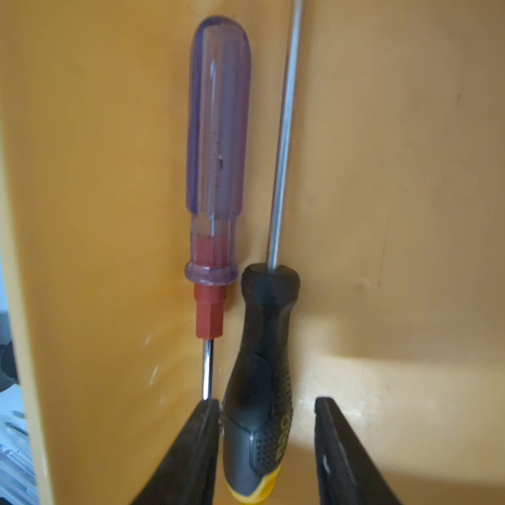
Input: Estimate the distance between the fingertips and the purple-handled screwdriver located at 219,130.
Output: Roughly 9 centimetres
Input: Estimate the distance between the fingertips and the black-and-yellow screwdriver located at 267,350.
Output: Roughly 2 centimetres
